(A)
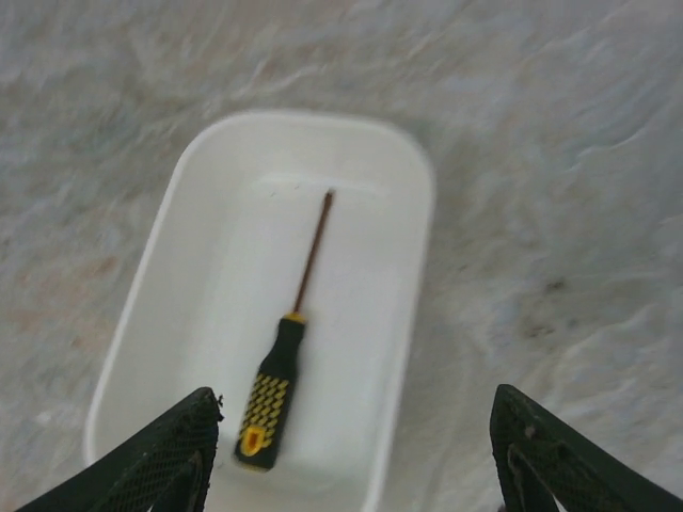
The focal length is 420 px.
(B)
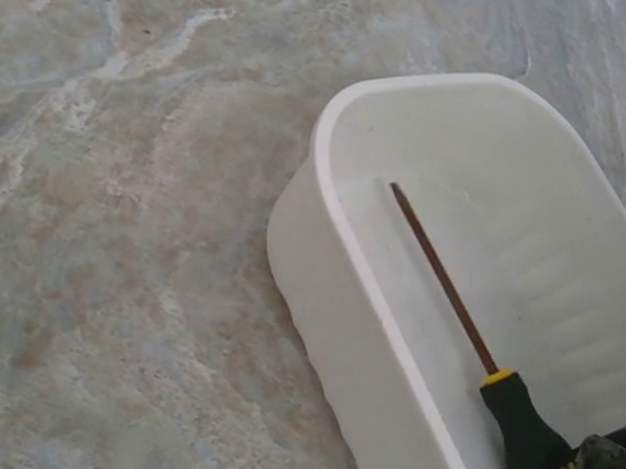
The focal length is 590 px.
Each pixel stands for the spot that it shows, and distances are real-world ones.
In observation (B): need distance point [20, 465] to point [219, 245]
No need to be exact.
~11 centimeters

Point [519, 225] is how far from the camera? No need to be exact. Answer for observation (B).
I'd say 31 centimeters.

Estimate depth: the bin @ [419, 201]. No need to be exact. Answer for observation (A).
Approximately 24 centimeters.

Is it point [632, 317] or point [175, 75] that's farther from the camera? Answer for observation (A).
Point [175, 75] is deeper.

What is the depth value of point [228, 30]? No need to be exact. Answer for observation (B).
About 30 centimeters.

